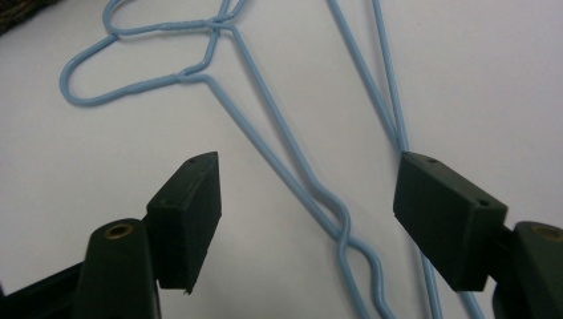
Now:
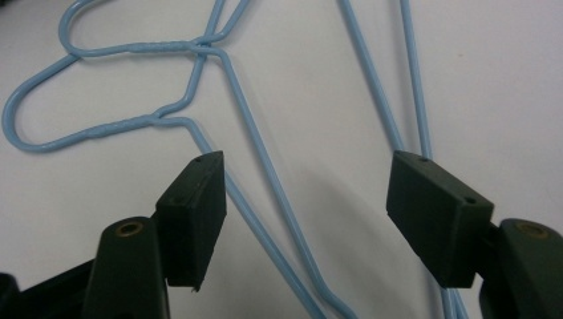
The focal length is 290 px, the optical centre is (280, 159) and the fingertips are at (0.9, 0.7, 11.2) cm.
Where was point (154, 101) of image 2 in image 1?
[179, 64]
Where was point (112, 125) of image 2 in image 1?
[146, 82]
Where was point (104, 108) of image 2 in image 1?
[139, 72]
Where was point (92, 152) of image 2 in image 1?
[130, 104]
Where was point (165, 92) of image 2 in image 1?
[188, 58]
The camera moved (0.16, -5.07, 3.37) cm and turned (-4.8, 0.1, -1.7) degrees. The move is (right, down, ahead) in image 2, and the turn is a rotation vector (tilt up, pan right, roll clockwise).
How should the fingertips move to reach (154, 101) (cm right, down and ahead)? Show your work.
Match in image 1: (179, 64)
Lens distortion: small
With the camera's turn undone = (179, 64) rotated by (4.8, -0.1, 1.7) degrees = (178, 33)
Shift in y = 33 - 101 = -68 px
Pixels from centre = 33 - 159 = -126 px
Depth = (focal length × move down - pixels from centre × move ahead) / shift = (290 × (-5.07) - (-126) × 3.37) / (-68) = (-1470.3 - (-424.62)) / (-68) = -1045.68 / (-68) = 15.4 cm
Right of the camera = (x - centre x) × depth / focal length = (154 - 280) × 15.4 / 290 = -6.7 cm
Down from the camera = (y - centre y) × depth / focal length = (101 - 159) × 15.4 / 290 = -3.1 cm
Offset = (right, down, depth) - fingertips = (-6.7, -3.1, 15.4) - (0.9, 0.7, 11.2) = (-7.6, -3.8, 4.2) cm
Between the fingers? no
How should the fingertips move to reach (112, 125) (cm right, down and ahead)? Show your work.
Match in image 1: (146, 82)
Lens distortion: small
With the camera's turn undone = (146, 82) rotated by (4.8, -0.1, 1.7) degrees = (145, 51)
Shift in y = 51 - 125 = -74 px
Pixels from centre = 51 - 159 = -108 px
Depth = (focal length × move down - pixels from centre × move ahead) / shift = (290 × (-5.07) - (-108) × 3.37) / (-74) = (-1470.3 - (-363.96)) / (-74) = -1106.34 / (-74) = 15.0 cm
Right of the camera = (x - centre x) × depth / focal length = (112 - 280) × 15.0 / 290 = -8.7 cm
Down from the camera = (y - centre y) × depth / focal length = (125 - 159) × 15.0 / 290 = -1.8 cm
Offset = (right, down, depth) - fingertips = (-8.7, -1.8, 15.0) - (0.9, 0.7, 11.2) = (-9.6, -2.5, 3.8) cm
Between the fingers? no
